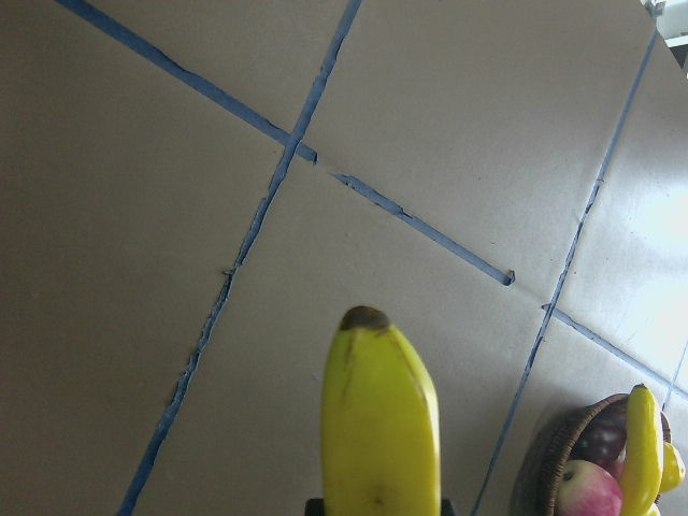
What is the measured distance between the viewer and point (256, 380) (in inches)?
15.65

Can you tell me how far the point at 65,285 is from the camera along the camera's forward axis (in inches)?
12.35

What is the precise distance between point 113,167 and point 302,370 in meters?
0.214

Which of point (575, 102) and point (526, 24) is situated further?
point (575, 102)

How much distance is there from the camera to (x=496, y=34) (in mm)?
491

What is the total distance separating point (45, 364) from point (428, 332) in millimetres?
327

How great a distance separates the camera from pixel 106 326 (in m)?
0.331

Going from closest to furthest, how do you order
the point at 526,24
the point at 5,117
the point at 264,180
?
the point at 5,117
the point at 264,180
the point at 526,24

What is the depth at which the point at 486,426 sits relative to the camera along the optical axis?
56.8cm

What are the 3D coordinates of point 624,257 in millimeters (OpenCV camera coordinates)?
(384, -5, 686)

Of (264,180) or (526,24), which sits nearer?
(264,180)

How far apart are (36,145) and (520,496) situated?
0.637 m

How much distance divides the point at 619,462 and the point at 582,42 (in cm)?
51.2

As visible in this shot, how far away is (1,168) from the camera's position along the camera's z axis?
0.942 ft

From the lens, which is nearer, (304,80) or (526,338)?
(304,80)

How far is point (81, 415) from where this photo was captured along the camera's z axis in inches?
12.95

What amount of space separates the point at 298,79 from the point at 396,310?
0.221 meters

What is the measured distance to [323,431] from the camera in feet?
0.465

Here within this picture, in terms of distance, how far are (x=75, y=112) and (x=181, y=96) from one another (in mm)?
66

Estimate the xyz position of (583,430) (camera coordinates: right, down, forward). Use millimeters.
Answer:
(290, 207, 607)

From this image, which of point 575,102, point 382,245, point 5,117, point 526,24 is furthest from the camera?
point 575,102

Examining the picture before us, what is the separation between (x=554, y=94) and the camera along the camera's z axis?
55.5 centimetres

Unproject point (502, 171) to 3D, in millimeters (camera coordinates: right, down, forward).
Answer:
(166, -94, 525)
